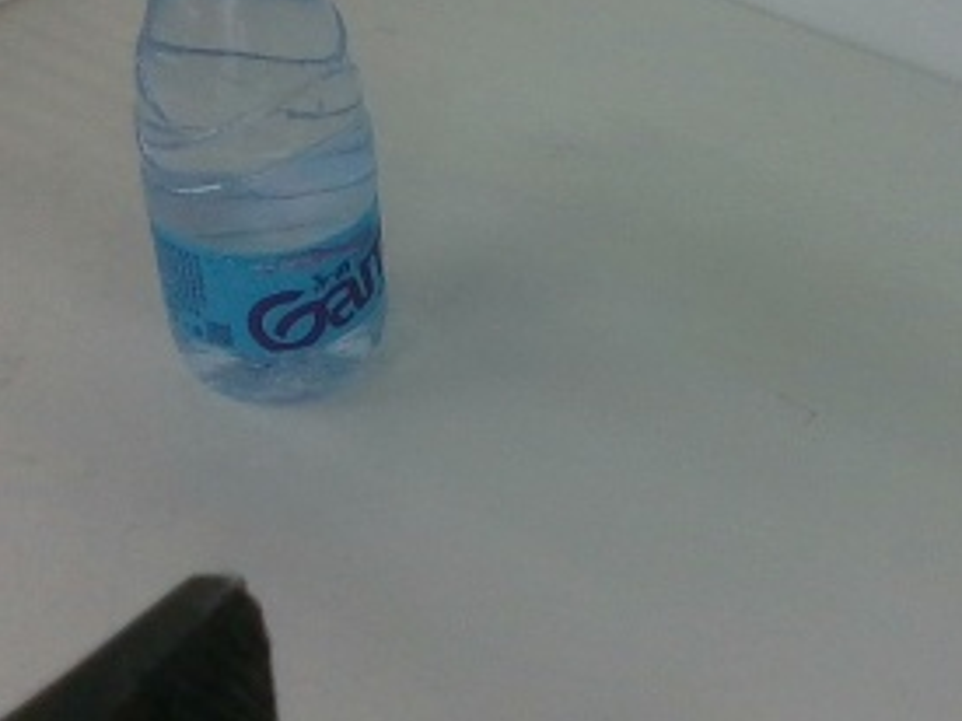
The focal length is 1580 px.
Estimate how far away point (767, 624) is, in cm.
44.3
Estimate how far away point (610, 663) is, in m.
0.430
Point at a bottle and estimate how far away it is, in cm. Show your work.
Position in the image: (253, 120)
Edges: (136, 129), (366, 110)
Size in pixels = √((366 − 136)² + (129 − 110)²) = 231 px
Real size ≈ 6.2 cm
Depth = focal length × real size / size in pixels = 1580 × 6.2 / 231 = 42.4 cm
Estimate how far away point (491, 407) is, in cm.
50.5
